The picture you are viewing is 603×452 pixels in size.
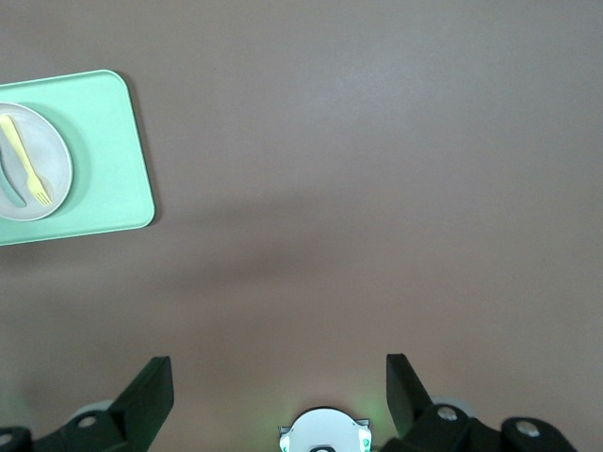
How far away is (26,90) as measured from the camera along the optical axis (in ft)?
1.968

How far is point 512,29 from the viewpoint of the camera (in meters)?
0.555

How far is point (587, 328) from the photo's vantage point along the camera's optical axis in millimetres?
668

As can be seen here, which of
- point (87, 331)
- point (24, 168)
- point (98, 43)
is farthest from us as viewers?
point (87, 331)

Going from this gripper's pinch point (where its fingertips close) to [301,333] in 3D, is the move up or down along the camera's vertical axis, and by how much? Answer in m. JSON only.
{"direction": "down", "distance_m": 0.142}

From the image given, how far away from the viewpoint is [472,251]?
2.106ft

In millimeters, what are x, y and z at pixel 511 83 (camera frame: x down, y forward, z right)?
(-229, 573, 329)

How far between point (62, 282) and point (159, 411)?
68.3 cm

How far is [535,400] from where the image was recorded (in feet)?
2.328

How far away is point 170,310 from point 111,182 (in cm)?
25.7

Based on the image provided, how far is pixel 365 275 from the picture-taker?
0.660 metres

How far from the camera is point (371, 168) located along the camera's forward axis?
2.013 ft

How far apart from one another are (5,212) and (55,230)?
0.290 feet

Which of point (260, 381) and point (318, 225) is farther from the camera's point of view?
point (260, 381)

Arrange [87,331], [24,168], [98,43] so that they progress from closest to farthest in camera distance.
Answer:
[98,43], [24,168], [87,331]

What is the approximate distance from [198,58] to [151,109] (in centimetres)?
11.5

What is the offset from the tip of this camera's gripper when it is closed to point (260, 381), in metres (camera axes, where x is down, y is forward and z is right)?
(0.247, 0.557, -0.075)

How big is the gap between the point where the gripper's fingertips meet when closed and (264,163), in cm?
48.8

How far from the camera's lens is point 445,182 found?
61.5 centimetres

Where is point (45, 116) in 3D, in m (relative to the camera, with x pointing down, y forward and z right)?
(-0.188, 0.609, -0.436)

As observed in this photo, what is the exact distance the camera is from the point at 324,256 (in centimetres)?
65.4

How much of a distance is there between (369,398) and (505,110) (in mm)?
581

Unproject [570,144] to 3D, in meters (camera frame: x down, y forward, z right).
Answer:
(-0.136, 0.592, 0.437)

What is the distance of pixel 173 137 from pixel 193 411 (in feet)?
1.798

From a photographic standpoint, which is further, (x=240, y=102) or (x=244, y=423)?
(x=244, y=423)

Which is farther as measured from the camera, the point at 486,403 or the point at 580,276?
the point at 486,403

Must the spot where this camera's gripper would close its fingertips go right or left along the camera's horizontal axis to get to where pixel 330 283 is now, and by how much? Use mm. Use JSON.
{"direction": "right", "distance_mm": 59}
